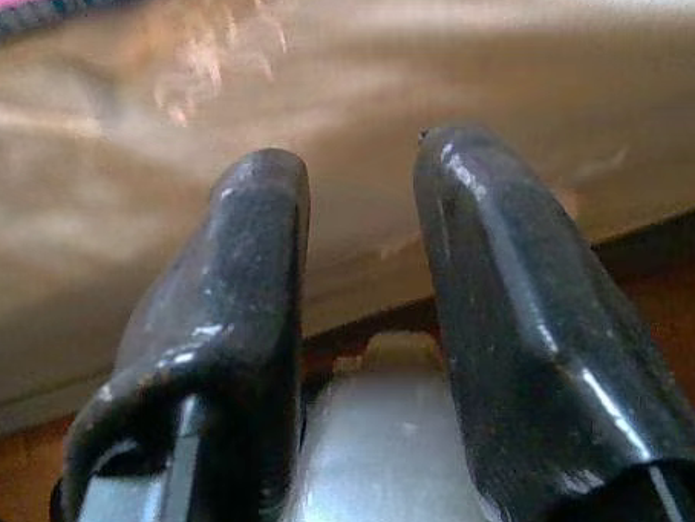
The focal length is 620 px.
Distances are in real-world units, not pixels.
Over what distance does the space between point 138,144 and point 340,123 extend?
0.06 m

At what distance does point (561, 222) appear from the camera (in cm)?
6.8

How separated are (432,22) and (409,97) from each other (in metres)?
0.02

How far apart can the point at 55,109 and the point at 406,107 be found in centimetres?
10.8

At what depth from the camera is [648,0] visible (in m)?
0.18

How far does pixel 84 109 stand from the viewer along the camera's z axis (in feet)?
0.61

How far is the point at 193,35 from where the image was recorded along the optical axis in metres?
0.18

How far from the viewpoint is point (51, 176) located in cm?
19.5

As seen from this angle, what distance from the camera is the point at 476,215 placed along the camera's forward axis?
69 mm

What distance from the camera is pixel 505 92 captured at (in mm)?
199

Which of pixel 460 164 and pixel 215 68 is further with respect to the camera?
pixel 215 68

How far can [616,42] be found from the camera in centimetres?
19.0

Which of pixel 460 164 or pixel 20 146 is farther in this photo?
pixel 20 146

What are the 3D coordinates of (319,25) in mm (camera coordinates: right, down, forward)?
(-9, -69, 178)

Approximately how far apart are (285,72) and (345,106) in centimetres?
2.1

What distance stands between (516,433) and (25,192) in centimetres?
18.5

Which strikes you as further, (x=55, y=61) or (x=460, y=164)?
(x=55, y=61)

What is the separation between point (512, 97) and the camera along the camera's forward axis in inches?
7.90

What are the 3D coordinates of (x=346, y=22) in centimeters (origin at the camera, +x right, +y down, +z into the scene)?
(-0.1, -6.9, 17.8)

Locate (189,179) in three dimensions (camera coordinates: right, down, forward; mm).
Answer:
(-51, -26, 198)
